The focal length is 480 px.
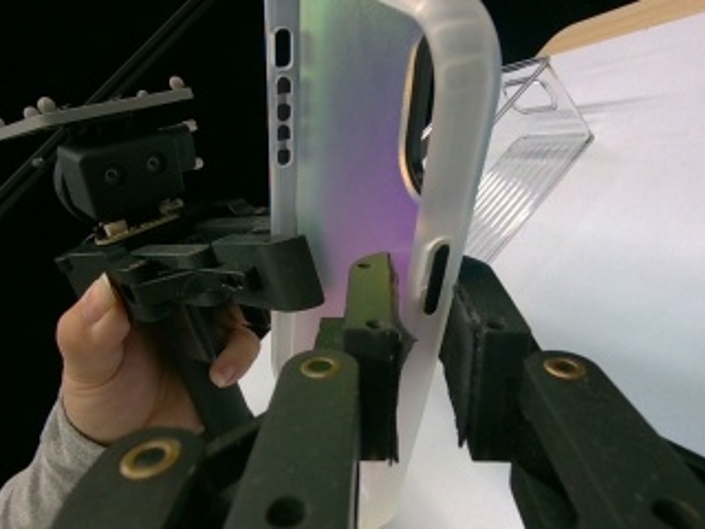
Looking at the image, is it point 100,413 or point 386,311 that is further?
point 100,413

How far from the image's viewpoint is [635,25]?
17.40 inches

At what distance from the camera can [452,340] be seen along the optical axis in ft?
0.292

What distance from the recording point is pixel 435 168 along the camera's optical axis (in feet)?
0.256

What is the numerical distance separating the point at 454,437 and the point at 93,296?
19.3 centimetres

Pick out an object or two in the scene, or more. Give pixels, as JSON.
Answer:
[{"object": "clear box", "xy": [534, 166]}, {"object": "case", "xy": [351, 133]}]

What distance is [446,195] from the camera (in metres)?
0.080

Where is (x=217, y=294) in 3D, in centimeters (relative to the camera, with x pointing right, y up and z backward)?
(-5.0, -1.1, -18.2)

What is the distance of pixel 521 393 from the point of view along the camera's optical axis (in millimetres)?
72

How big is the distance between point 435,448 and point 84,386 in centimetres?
18.0

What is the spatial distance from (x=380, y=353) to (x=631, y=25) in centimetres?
52.3

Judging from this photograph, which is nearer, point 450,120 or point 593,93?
point 450,120

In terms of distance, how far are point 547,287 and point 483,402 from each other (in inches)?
9.08

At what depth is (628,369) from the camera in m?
0.214

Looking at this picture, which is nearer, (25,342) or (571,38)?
(571,38)

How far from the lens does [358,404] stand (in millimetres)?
65

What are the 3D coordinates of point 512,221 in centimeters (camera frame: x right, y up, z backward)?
(12.1, 3.2, -35.6)

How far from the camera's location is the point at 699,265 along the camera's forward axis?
0.220 metres
